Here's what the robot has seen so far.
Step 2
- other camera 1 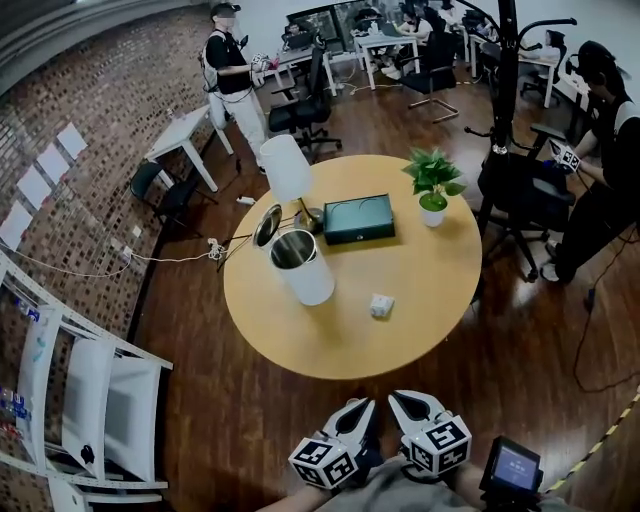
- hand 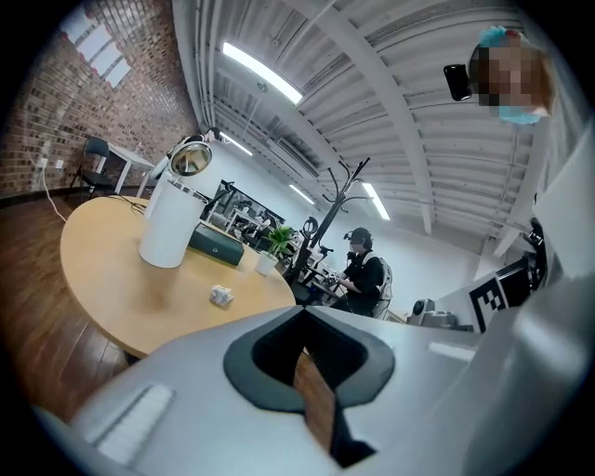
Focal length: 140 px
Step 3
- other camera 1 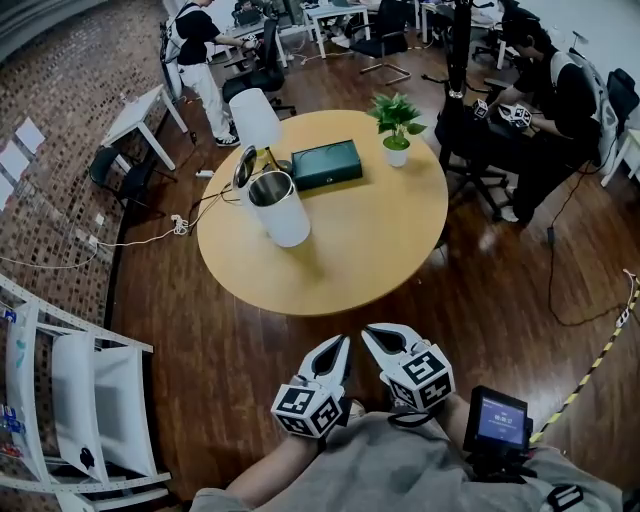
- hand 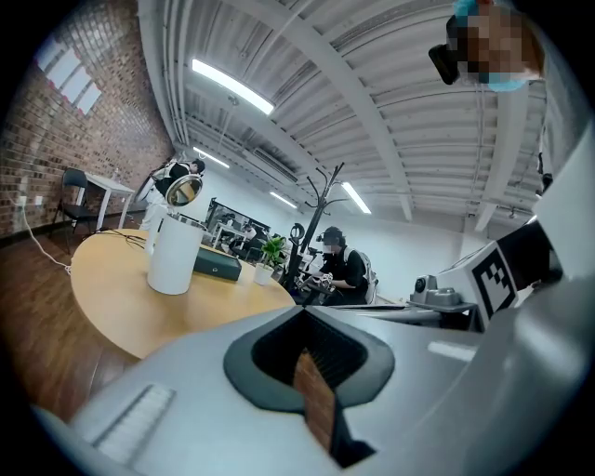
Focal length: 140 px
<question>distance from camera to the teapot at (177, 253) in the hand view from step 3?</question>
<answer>Approximately 0.31 m</answer>
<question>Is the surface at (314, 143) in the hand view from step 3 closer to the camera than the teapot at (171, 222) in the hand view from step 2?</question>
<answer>No</answer>
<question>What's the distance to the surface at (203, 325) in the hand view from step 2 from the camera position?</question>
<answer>Approximately 0.24 m</answer>
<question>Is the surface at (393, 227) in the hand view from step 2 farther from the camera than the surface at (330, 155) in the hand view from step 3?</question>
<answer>Yes</answer>
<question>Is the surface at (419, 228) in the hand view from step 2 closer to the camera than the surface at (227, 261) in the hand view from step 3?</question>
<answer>No</answer>
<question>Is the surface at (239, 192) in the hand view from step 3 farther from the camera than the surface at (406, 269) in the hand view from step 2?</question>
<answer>Yes</answer>
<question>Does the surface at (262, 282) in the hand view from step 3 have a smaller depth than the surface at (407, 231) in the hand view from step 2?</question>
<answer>Yes</answer>
